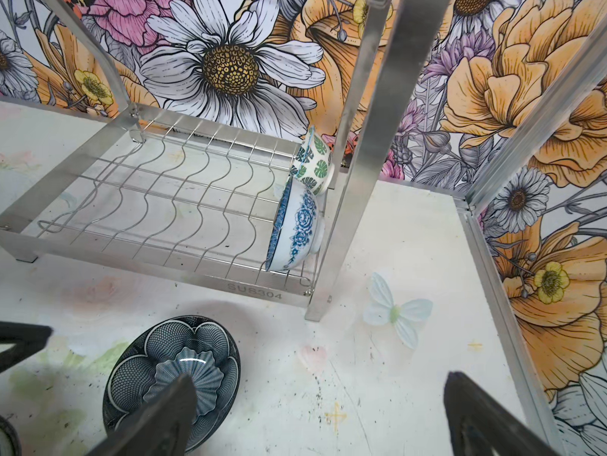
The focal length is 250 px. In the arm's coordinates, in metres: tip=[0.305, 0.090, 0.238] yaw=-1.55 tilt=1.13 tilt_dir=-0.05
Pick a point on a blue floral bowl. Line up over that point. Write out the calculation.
Blue floral bowl: pixel (298, 230)
Where the gripper would land: (283, 430)
Error right in the picture: about -0.004 m
Error up in the picture: about 0.163 m
Picture right, in the arm's axes = (cos(yaw), sin(yaw)) = (cos(-1.55), sin(-1.55)) = (0.021, -1.000)
Picture up, in the arm's axes = (-sin(yaw), cos(yaw)) = (1.000, 0.021)
Move = error right * picture right + error up * picture up = -0.004 * (0.021, -1.000) + 0.163 * (1.000, 0.021) = (0.163, 0.007) m
Target = tip + move = (0.305, 0.090) + (0.163, 0.007) = (0.468, 0.097) m
Distance to move = sqrt(0.163^2 + 0.007^2) = 0.163 m
Lined up to begin with (within 0.02 m)? 0.163 >= 0.02, so no
